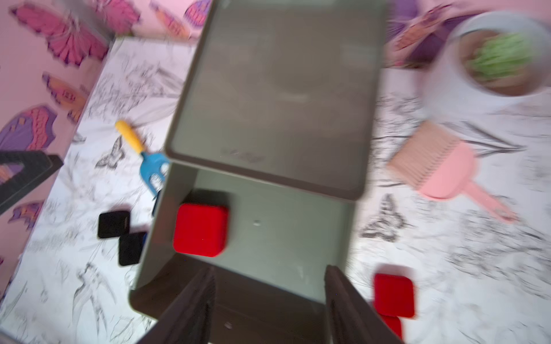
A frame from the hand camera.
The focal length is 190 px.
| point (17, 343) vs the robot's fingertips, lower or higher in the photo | Lower |
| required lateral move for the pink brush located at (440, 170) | Right |
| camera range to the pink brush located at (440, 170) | 34.4 centimetres |
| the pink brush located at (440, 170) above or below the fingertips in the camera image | Above |
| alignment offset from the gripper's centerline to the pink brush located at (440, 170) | 30.0 centimetres to the right, then 6.8 centimetres down |
